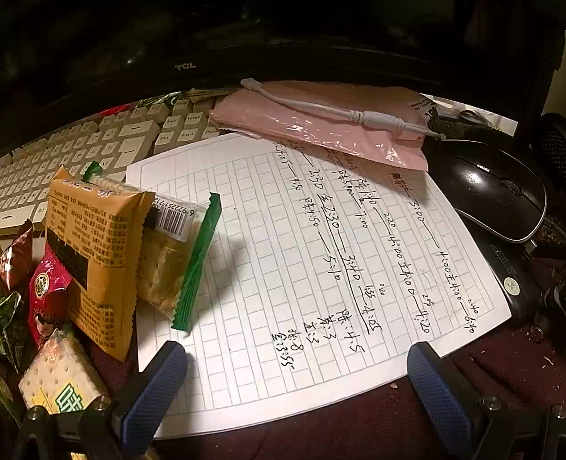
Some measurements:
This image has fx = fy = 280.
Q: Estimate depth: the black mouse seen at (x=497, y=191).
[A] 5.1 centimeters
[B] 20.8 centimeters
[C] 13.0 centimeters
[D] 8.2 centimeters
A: C
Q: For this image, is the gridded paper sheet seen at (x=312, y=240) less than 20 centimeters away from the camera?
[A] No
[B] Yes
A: B
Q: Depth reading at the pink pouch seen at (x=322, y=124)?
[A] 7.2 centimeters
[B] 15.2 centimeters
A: B
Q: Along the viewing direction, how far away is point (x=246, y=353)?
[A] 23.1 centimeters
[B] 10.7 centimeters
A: B
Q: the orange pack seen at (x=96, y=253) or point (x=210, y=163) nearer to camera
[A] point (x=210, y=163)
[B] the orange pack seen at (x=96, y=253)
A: B
